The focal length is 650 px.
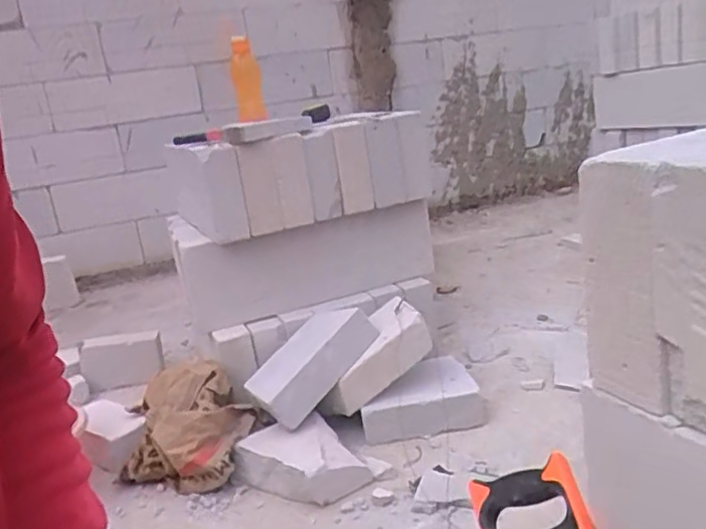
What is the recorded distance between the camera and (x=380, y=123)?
4.843 ft

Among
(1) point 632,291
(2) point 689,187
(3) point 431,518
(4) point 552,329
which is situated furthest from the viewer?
(4) point 552,329

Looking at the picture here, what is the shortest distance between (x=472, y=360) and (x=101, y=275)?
184.5 centimetres

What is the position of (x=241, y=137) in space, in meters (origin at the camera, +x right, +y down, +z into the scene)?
(-0.230, -0.264, 1.348)

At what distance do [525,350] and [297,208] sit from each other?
668 millimetres

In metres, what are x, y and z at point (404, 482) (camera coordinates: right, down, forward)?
(0.090, 0.377, 1.125)

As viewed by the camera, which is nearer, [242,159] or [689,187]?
[689,187]

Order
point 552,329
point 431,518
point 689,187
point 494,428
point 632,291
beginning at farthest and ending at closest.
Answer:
point 552,329, point 494,428, point 431,518, point 632,291, point 689,187

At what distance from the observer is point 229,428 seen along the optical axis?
1.23 m

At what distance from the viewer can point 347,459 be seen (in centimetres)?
115.4

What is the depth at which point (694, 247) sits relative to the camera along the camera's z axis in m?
0.44

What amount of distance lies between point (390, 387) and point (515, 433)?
25.8 cm

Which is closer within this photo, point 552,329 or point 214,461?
point 214,461

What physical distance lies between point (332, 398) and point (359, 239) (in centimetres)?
45.0

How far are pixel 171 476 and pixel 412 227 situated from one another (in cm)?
78.0

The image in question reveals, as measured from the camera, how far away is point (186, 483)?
1167mm

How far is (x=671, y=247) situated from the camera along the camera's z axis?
463mm

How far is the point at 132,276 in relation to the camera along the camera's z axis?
2.75m

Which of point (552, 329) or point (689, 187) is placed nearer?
point (689, 187)

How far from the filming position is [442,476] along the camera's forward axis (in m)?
1.11

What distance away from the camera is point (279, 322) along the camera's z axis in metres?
1.46

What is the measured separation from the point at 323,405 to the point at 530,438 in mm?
405

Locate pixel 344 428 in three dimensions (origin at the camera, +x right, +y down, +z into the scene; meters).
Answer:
(-0.017, 0.325, 1.286)
